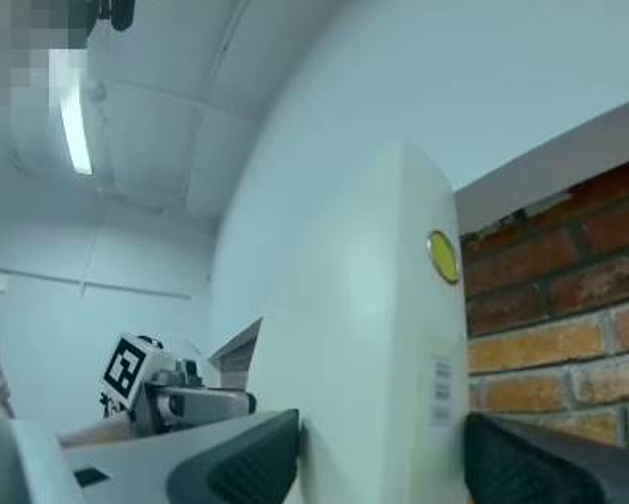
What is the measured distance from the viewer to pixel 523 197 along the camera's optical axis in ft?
0.678

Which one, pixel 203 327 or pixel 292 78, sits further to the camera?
pixel 203 327

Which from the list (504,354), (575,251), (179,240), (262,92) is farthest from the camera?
(179,240)

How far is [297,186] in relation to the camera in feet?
2.228

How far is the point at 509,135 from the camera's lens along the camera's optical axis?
0.175 m

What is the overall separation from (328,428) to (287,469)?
0.024 m

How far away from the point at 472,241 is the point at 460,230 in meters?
0.061

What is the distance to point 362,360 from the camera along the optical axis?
0.076 meters

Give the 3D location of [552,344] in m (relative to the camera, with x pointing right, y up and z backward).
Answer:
(0.278, -0.103, -0.180)

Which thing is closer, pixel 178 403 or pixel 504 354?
pixel 178 403

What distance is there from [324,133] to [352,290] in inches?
23.64

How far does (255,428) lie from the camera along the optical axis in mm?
65

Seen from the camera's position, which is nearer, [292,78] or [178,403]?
[178,403]

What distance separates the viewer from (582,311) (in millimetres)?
159

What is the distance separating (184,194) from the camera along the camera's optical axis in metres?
2.830

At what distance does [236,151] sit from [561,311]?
254.7 cm

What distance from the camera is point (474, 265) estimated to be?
0.308 meters

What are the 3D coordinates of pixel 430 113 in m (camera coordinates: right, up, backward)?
(0.144, 0.195, -0.284)

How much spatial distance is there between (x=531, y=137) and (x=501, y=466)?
0.250 m

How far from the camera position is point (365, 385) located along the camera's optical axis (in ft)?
0.227

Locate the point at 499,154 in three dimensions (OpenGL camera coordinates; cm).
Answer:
(16.7, 10.2, -18.1)

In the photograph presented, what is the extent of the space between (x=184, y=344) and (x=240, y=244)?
6.062ft

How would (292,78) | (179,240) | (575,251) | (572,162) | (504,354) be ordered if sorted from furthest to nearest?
(179,240), (292,78), (504,354), (575,251), (572,162)
